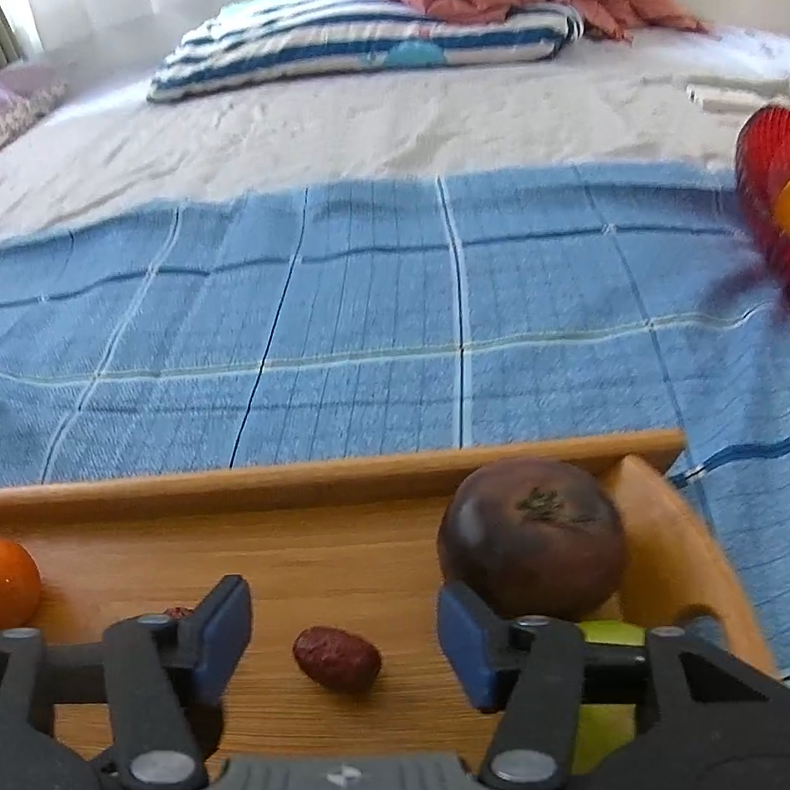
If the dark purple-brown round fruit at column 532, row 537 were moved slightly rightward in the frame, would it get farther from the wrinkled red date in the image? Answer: yes
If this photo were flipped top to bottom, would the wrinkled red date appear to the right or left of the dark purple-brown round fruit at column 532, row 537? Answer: left
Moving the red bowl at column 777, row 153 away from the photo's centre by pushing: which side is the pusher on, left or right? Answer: left
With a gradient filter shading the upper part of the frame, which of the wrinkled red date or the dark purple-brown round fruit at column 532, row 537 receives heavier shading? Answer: the dark purple-brown round fruit
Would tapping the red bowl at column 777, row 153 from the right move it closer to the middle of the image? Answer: yes
